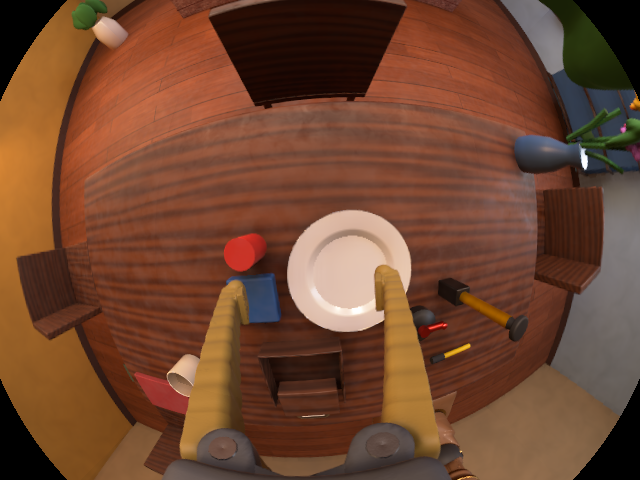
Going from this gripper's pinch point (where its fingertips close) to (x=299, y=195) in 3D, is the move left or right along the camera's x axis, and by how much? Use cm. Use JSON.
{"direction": "left", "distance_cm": 3.0}

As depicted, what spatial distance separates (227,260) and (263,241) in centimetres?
9.4

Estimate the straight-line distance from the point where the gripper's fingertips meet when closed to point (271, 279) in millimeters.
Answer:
187

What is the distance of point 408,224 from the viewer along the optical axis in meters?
0.424

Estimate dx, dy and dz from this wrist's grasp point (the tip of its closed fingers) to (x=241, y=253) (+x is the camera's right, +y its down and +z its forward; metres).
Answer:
(-0.118, -0.034, 0.102)

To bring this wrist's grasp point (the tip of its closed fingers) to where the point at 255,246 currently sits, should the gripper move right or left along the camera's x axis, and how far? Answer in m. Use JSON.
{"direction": "left", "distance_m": 0.098}

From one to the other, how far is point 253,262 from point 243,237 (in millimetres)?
46

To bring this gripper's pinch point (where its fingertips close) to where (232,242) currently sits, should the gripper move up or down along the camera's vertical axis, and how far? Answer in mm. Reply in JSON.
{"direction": "up", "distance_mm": 52}

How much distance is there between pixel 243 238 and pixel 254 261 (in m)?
0.042

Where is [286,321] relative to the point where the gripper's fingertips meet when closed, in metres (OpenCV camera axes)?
(-0.064, 0.125, 0.212)

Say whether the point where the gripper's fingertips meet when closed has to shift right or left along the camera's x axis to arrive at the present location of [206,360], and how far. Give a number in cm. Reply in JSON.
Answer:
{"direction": "left", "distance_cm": 4.8}

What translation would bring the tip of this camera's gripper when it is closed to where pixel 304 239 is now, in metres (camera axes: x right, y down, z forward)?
(-0.019, -0.057, 0.176)

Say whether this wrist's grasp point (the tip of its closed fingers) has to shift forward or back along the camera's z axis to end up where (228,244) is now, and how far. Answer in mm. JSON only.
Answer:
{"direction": "forward", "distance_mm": 100}

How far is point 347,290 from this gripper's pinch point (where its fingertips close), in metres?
0.220

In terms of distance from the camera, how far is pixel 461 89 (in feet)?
3.657

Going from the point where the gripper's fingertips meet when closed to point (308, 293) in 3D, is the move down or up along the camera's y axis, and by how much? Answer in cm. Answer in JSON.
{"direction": "down", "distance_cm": 5.3}

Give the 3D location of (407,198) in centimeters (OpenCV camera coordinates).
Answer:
(18.8, -8.9, 41.8)

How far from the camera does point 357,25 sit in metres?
0.311

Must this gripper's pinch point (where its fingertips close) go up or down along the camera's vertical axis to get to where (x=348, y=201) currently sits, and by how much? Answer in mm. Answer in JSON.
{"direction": "up", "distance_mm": 133}

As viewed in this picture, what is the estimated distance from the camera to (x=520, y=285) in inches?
18.15
